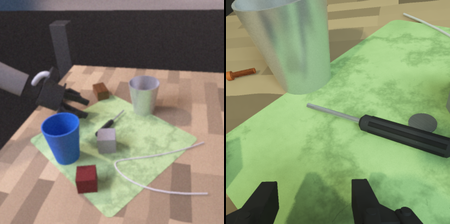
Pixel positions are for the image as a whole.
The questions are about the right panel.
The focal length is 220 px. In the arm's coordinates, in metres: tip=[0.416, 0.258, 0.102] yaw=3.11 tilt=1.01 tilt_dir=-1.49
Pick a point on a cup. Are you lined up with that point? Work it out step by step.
Cup: at (290, 40)
Where the gripper would land if it went straight down: (324, 212)
Gap right in the image ≈ -0.018 m
Gap up in the image ≈ 0.129 m
Image right, in the arm's axes = (cos(yaw), sin(yaw)) = (cos(3.11), sin(3.11)) = (-1.000, 0.032)
Image up, in the arm's axes = (-sin(yaw), cos(yaw)) = (-0.032, -1.000)
Move = gap right × image right + gap up × image up = -0.018 × (-1.000, 0.032) + 0.129 × (-0.032, -1.000) = (0.014, -0.130) m
New position = tip + move = (0.416, 0.258) + (0.014, -0.130) = (0.430, 0.128) m
Length of the move = √(0.014² + (-0.130)²) = 0.131 m
Lined up (within 0.02 m)? 0.131 ≥ 0.02, so no
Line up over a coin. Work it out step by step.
Coin: at (423, 122)
Where the gripper would land if it went straight down: (324, 212)
Gap right in the image ≈ 0.087 m
Gap up in the image ≈ 0.069 m
Image right, in the arm's axes = (cos(yaw), sin(yaw)) = (cos(3.11), sin(3.11)) = (-1.000, 0.032)
Image up, in the arm's axes = (-sin(yaw), cos(yaw)) = (-0.032, -1.000)
Move = gap right × image right + gap up × image up = 0.087 × (-1.000, 0.032) + 0.069 × (-0.032, -1.000) = (-0.089, -0.066) m
New position = tip + move = (0.416, 0.258) + (-0.089, -0.066) = (0.327, 0.192) m
Length of the move = √((-0.089)² + (-0.066)²) = 0.111 m
Already lined up (within 0.02 m)? 0.111 ≥ 0.02, so no
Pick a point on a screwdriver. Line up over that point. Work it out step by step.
Screwdriver: at (398, 133)
Where the gripper would land if it went straight down: (324, 212)
Gap right in the image ≈ 0.060 m
Gap up in the image ≈ 0.050 m
Image right, in the arm's axes = (cos(yaw), sin(yaw)) = (cos(3.11), sin(3.11)) = (-1.000, 0.032)
Image up, in the arm's axes = (-sin(yaw), cos(yaw)) = (-0.032, -1.000)
Move = gap right × image right + gap up × image up = 0.060 × (-1.000, 0.032) + 0.050 × (-0.032, -1.000) = (-0.062, -0.048) m
New position = tip + move = (0.416, 0.258) + (-0.062, -0.048) = (0.354, 0.210) m
Length of the move = √((-0.062)² + (-0.048)²) = 0.078 m
Already lined up (within 0.02 m)? 0.078 ≥ 0.02, so no
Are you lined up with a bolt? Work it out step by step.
Bolt: at (239, 74)
Where the gripper would land if it went straight down: (324, 212)
Gap right in the image ≈ -0.117 m
Gap up in the image ≈ 0.196 m
Image right, in the arm's axes = (cos(yaw), sin(yaw)) = (cos(3.11), sin(3.11)) = (-1.000, 0.032)
Image up, in the arm's axes = (-sin(yaw), cos(yaw)) = (-0.032, -1.000)
Move = gap right × image right + gap up × image up = -0.117 × (-1.000, 0.032) + 0.196 × (-0.032, -1.000) = (0.111, -0.200) m
New position = tip + move = (0.416, 0.258) + (0.111, -0.200) = (0.527, 0.058) m
Length of the move = √(0.111² + (-0.200)²) = 0.229 m
Lined up (within 0.02 m)? 0.229 ≥ 0.02, so no
